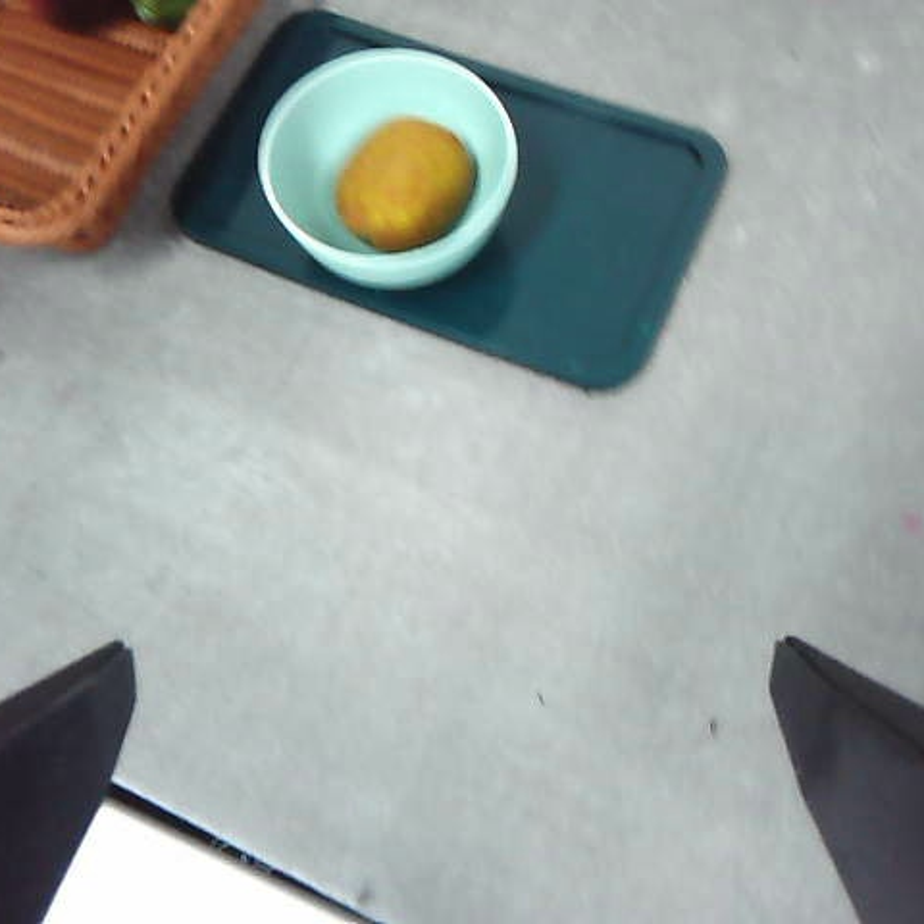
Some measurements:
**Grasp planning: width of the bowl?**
12.2 cm, roughly.

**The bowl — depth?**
About 42.9 cm.

